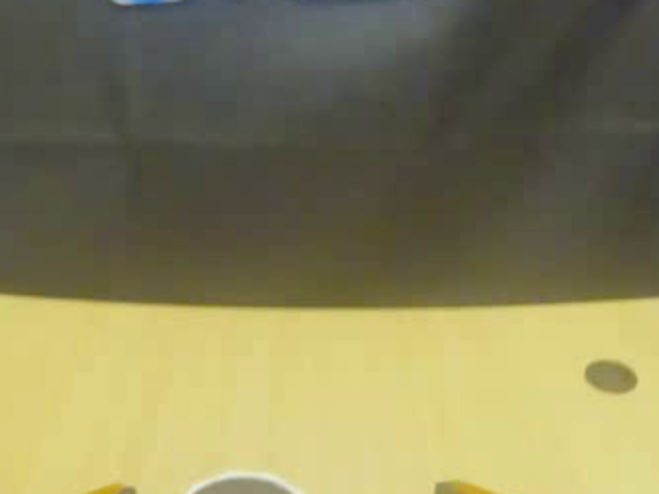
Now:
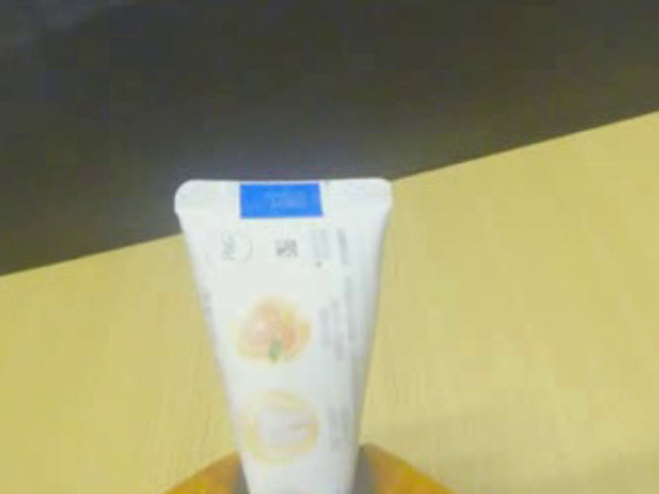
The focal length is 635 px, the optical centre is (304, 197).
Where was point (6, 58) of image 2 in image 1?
[81, 149]
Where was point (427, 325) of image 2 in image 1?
[295, 386]
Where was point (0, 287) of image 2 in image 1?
[7, 300]
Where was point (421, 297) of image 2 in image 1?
[297, 372]
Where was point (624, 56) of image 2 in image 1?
[477, 260]
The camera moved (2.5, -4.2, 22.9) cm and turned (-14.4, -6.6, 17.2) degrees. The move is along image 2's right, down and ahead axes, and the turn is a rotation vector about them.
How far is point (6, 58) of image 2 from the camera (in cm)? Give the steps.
In image 1: (81, 149)
Lens distortion: too large to triangulate
Depth ≈ 43.3 cm
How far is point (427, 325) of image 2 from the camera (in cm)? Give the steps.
In image 1: (295, 386)
Lens distortion: too large to triangulate
Depth ≈ 33.1 cm
